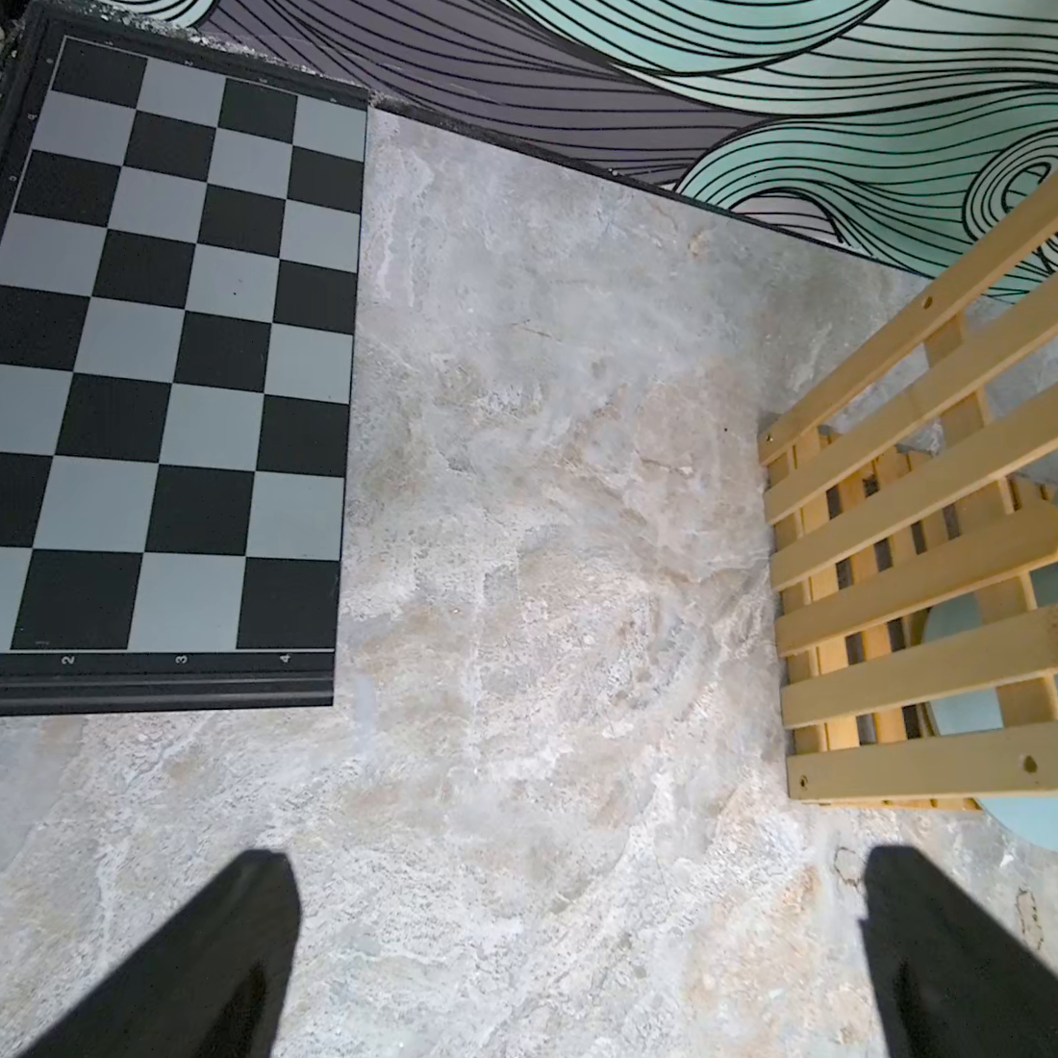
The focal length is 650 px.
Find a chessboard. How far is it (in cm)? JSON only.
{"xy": [114, 354], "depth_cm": 27.2}
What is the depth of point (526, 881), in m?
0.286
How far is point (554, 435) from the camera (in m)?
0.373
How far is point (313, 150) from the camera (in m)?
0.342
